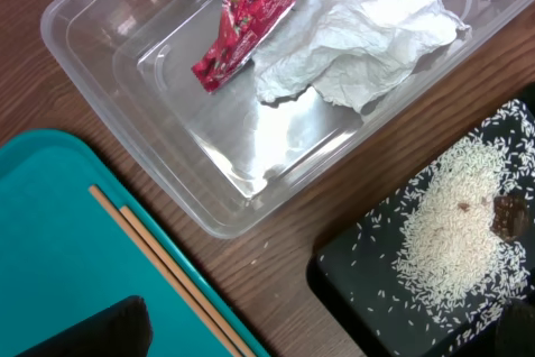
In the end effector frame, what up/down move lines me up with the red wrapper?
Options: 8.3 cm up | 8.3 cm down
8.3 cm up
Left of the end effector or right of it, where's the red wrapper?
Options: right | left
left
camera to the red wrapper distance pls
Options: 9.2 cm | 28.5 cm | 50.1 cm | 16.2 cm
28.5 cm
